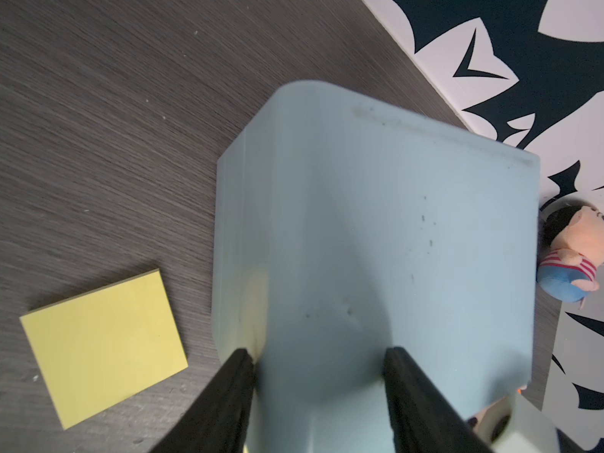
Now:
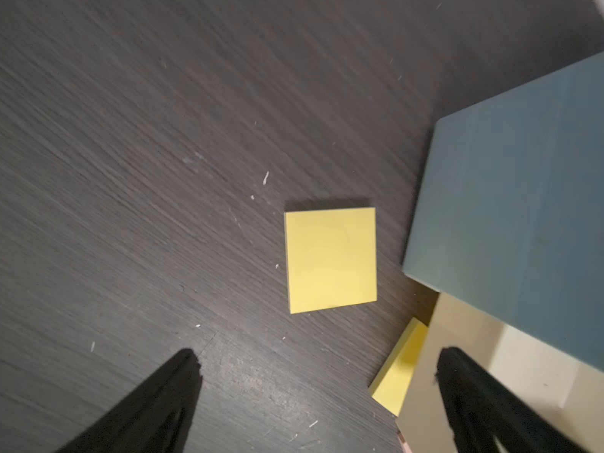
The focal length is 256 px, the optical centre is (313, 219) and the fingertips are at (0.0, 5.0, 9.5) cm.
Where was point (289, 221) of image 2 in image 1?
[30, 324]
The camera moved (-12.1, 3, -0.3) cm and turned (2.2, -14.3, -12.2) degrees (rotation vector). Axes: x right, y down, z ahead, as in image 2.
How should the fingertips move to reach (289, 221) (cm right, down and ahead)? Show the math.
Same point in image 1: (30, 324)
Lens distortion: small
Without the rotation = (30, 324) rotated by (-2.2, 14.3, 12.2) degrees = (128, 268)
Shift in x = 128 - 289 = -161 px
Pixels from centre = 128 - 313 = -185 px
Depth = (focal length · move right - pixels from centre · move ahead) / shift = (256 · (-12.1) - (-185) · (-0.3)) / (-161) = (-3097.6 - 55.5) / (-161) = -3153.1 / (-161) = 19.6 cm
Right of the camera = (x - centre x) · depth / focal length = (289 - 313) · 19.6 / 256 = -1.8 cm
Down from the camera = (y - centre y) · depth / focal length = (221 - 219) · 19.6 / 256 = 0.2 cm
Offset = (right, down, depth) - fingertips = (-1.8, 0.2, 19.6) - (0.0, 5.0, 9.5) = (-1.8, -4.8, 10.1) cm
Would closing now pinch that exact spot? no
